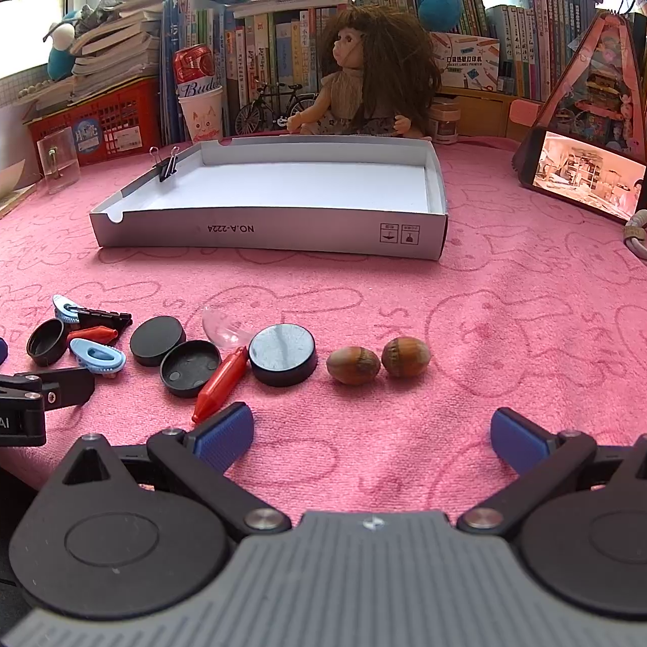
Going by the picture, should the phone be shifted left or right to make it more off-centre?
Answer: right
If the pink bunny-print cloth at [537, 316] gets towed away from the middle of the image, which side goes first, right or left?
Answer: right
To push the phone away from the black binder clip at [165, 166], which side of the phone does my hand go on, right or left, from the camera's view?
Answer: left
From the middle of the image, which direction, left or right, should a sideways sweep go so that it reaches the border having never met the pink bunny-print cloth at [537, 316]?
Answer: left
